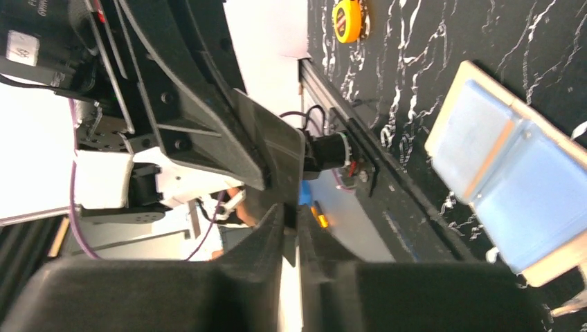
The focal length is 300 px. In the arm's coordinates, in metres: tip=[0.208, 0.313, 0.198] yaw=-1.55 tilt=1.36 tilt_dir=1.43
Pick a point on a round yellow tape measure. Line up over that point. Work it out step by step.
Round yellow tape measure: at (345, 22)
Spot straight below the gripper: (576, 157)
Offset right in the image ≈ -0.329 m
Offset up in the image ≈ -0.010 m (as if seen from straight overhead; perspective puts the point's pixel above the landing spot)
Image right, in the arm's axes = (cos(yaw), sin(yaw)) = (cos(-1.55), sin(-1.55)) = (0.021, -1.000)
Image up, in the arm's axes = (-sin(yaw), cos(yaw)) = (1.000, 0.021)
Move = offset right × image right + offset up × image up = -0.329 × (0.021, -1.000) + (-0.010) × (1.000, 0.021) = (-0.017, 0.329) m
Goal = tip + move = (0.208, 0.313) + (-0.017, 0.329) = (0.191, 0.642) m
Length of the move = √((-0.017)² + 0.329²) = 0.329 m
Lined up before moving (within 0.02 m)? 0.329 ≥ 0.02, so no
